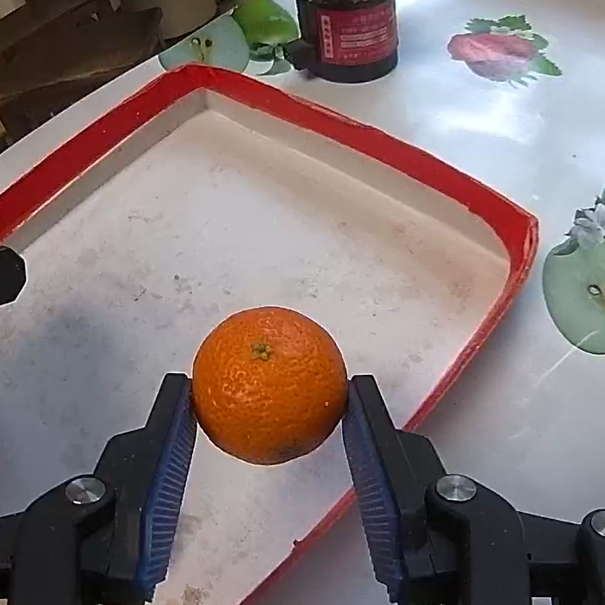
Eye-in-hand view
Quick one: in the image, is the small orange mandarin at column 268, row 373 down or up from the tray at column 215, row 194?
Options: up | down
down
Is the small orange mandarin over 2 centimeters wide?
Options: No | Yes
Yes
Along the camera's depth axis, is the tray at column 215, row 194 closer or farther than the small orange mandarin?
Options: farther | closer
farther
